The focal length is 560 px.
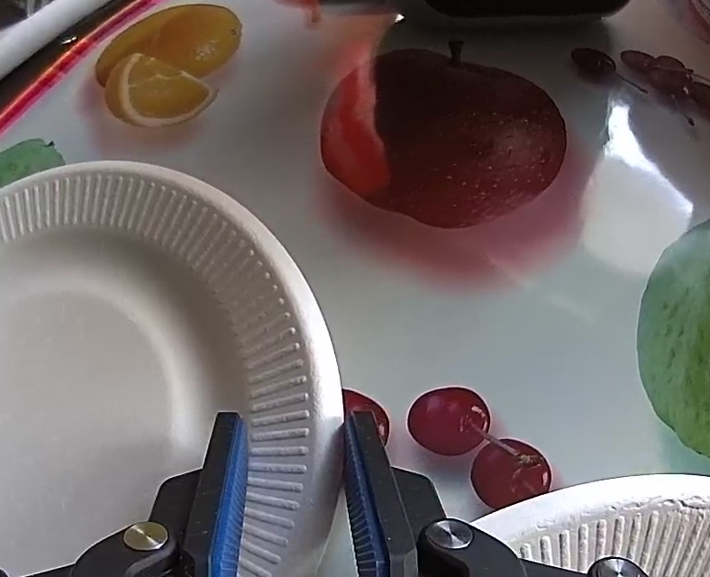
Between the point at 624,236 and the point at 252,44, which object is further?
the point at 252,44

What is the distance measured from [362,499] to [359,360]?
0.05 m

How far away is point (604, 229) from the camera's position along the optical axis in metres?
0.16

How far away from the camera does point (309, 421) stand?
0.404 ft

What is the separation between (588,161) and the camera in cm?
17.0

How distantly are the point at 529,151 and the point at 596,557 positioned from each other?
125mm

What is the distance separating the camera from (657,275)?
0.488 ft

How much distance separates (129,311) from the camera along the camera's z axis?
0.15m

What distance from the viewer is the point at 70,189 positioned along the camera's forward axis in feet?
0.53

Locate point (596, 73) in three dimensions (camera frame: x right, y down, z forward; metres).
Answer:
(0.096, -0.083, 0.192)

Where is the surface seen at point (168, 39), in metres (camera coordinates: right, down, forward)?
(-0.079, -0.109, 0.215)

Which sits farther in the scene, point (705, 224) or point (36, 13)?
point (36, 13)

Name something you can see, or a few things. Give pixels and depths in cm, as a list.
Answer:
- counter (560, 287): 14.9 cm

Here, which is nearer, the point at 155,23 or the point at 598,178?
the point at 598,178

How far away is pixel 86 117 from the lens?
0.638 feet

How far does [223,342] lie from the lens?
0.14 metres

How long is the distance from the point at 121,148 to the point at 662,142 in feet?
0.65

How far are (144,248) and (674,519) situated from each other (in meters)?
0.16
